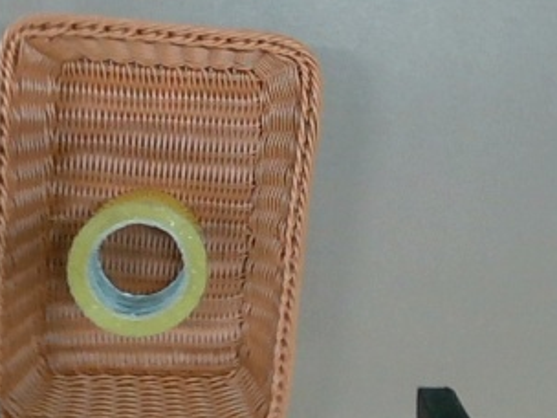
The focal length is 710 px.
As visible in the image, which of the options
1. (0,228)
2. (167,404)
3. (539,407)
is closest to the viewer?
(0,228)

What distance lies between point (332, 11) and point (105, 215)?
0.816 feet

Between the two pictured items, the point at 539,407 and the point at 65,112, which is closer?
the point at 65,112

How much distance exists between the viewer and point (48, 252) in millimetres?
600

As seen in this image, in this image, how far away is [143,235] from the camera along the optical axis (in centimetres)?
60.6

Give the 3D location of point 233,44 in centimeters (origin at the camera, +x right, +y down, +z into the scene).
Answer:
(-3.5, -12.6, 53.5)

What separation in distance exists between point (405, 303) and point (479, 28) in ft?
0.82

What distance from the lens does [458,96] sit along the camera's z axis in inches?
23.93

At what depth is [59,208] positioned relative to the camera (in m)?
0.59

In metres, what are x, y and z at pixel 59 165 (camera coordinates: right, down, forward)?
(-0.183, -0.036, 0.585)

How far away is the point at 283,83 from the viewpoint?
1.834 ft

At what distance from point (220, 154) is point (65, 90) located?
0.14 metres

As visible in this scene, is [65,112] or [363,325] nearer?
[65,112]

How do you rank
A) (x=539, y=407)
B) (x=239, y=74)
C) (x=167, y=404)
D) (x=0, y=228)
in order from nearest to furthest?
(x=0, y=228) → (x=239, y=74) → (x=167, y=404) → (x=539, y=407)

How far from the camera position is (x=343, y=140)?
23.91 inches

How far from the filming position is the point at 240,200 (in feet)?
2.00

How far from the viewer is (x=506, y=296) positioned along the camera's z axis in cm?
65.6

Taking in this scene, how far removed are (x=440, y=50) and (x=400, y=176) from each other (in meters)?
0.11

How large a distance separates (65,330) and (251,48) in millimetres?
294

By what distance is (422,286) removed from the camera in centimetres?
64.6

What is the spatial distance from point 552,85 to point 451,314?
221 mm

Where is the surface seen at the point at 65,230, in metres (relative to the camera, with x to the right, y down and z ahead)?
(-0.181, 0.017, 0.599)
